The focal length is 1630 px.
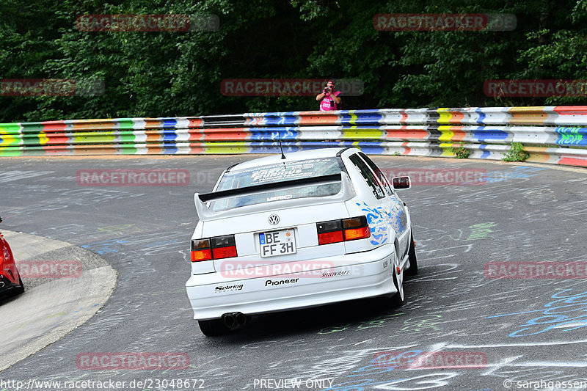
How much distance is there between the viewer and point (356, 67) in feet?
176

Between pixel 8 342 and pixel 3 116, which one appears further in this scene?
pixel 3 116

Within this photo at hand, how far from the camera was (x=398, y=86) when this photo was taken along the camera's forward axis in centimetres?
4803

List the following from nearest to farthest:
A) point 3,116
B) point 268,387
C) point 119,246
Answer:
point 268,387 → point 119,246 → point 3,116

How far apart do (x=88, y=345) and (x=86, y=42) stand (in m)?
53.8

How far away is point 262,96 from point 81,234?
3050 centimetres

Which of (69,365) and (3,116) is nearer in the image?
(69,365)

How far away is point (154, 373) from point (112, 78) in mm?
56405

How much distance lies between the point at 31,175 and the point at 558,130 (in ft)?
64.6

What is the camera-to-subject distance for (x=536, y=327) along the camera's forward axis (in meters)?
11.6

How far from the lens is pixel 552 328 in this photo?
11477 mm

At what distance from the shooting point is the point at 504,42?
152ft

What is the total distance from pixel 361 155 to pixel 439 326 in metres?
4.48

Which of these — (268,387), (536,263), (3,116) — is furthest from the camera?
(3,116)

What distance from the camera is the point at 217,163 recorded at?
43.0 meters

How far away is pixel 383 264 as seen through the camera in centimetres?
1308

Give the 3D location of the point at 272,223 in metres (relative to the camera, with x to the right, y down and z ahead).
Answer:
(-0.17, 0.23, 13.16)

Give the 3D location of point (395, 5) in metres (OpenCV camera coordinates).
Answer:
(3.07, -5.73, 49.16)

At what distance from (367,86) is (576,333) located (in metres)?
43.1

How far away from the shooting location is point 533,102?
4775 centimetres

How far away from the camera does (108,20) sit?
63875 millimetres

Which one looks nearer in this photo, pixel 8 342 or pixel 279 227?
pixel 279 227

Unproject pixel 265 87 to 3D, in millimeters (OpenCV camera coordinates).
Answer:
(-972, -3810, 57562)
